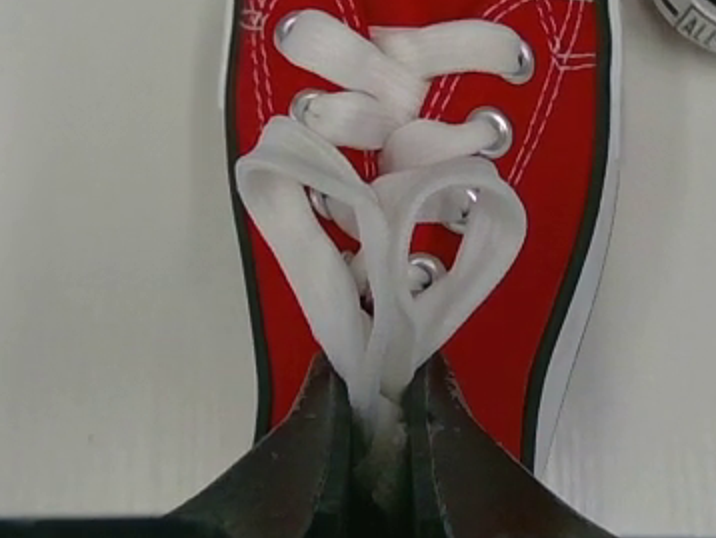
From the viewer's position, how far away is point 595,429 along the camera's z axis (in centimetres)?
21.8

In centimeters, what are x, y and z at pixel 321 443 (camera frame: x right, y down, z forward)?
(-0.5, 2.2, 9.9)

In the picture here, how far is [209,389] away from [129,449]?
0.084 ft

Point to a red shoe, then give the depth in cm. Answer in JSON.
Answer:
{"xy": [421, 159], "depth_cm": 14.2}

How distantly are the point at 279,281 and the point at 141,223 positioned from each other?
9.9 centimetres

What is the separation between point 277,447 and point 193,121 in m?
0.154

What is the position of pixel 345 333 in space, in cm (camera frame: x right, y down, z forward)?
(-0.2, 1.0, 12.6)

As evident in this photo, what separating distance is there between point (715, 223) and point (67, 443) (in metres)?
0.197

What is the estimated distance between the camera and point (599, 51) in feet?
0.500

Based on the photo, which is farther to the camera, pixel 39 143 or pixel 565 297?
pixel 39 143

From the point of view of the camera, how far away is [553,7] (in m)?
0.152

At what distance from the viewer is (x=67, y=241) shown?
223mm

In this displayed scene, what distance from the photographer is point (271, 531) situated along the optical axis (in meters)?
0.072

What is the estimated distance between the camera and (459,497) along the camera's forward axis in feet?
0.270

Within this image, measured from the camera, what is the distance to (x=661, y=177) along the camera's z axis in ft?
0.775

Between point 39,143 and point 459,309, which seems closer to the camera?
point 459,309

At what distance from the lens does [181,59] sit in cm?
23.8

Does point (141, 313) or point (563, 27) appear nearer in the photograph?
point (563, 27)
